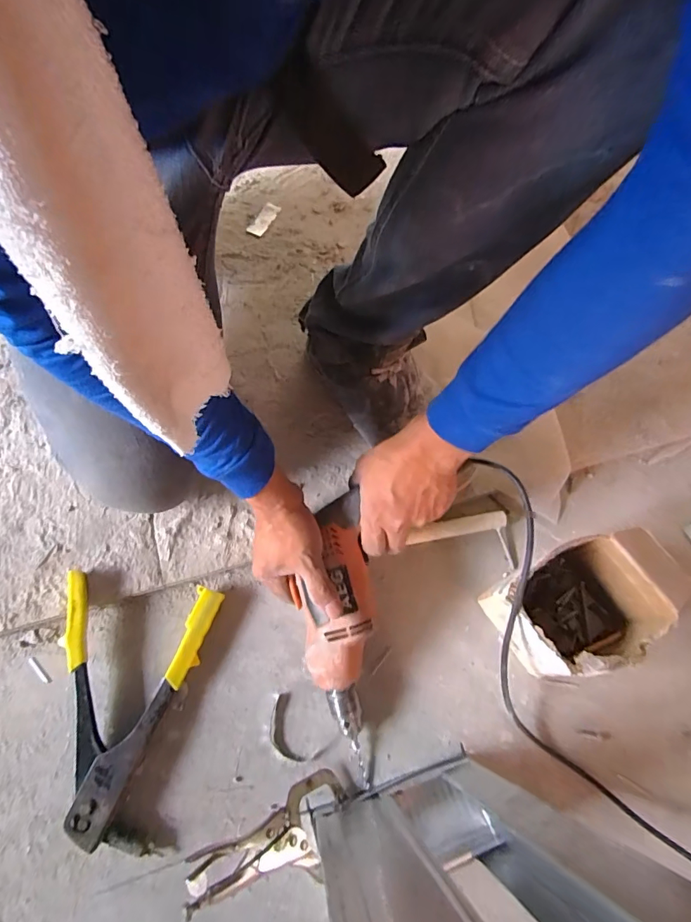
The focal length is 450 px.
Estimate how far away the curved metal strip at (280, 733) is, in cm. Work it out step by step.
Endpoints: (275, 694), (292, 762)
Real span: about 7.3 cm
Span in pixels = sqrt((292 - 275)^2 + (762 - 694)^2) = 70 px
Depth = focal length * real span / span in pixels = 450 * 7.3 / 70 = 46.9 cm
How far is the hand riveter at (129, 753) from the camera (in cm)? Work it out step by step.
Endpoints: (201, 585), (70, 840)
Real span: about 29.3 cm
Span in pixels = sqrt((201 - 70)^2 + (840 - 585)^2) = 287 px
Depth = focal length * real span / span in pixels = 450 * 29.3 / 287 = 45.9 cm
